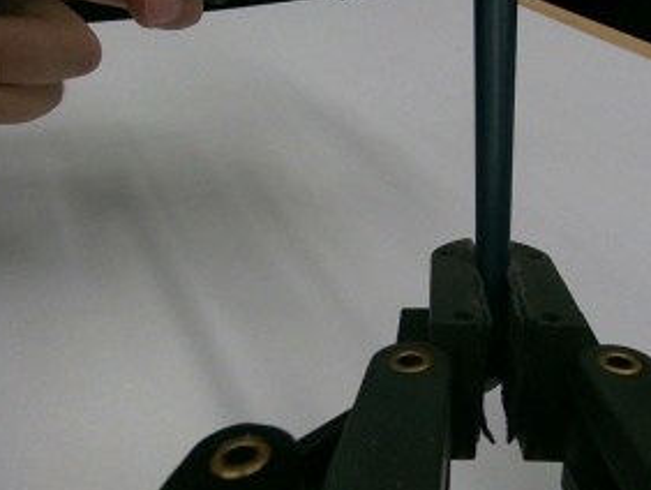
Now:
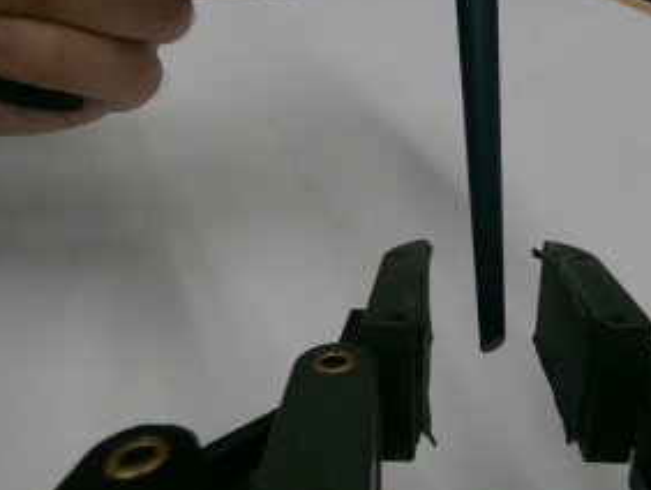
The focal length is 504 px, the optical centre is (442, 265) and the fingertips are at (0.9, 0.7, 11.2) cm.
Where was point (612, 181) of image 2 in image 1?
[531, 183]
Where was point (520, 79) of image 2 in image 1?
[446, 90]
